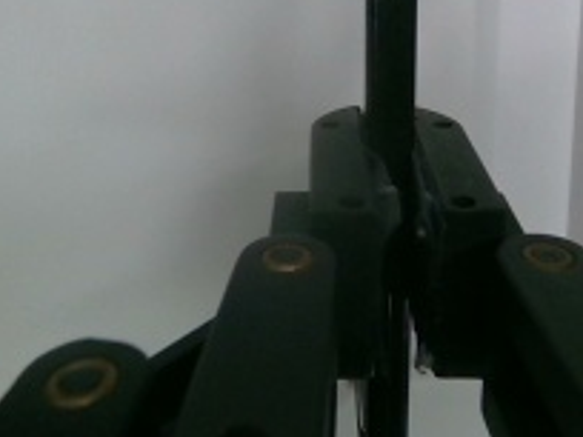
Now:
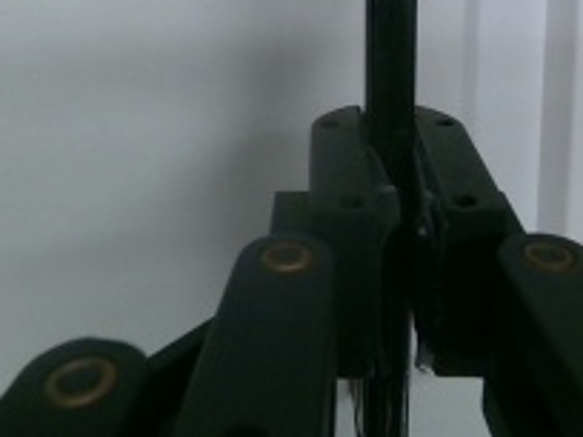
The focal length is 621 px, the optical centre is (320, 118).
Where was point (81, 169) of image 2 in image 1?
hidden
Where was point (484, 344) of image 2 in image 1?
on the gripper
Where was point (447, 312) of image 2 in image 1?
on the gripper
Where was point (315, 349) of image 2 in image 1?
on the gripper
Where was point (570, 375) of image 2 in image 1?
on the gripper
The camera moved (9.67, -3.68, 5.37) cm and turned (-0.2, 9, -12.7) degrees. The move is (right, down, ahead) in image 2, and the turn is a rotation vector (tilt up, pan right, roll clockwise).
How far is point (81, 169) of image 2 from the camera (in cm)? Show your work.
Same point in image 1: hidden, so can't triangulate
Depth ≈ 26.1 cm
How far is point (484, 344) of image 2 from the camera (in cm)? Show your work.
Same point in image 1: it moves with the camera, so can't triangulate
Depth ≈ 8.1 cm
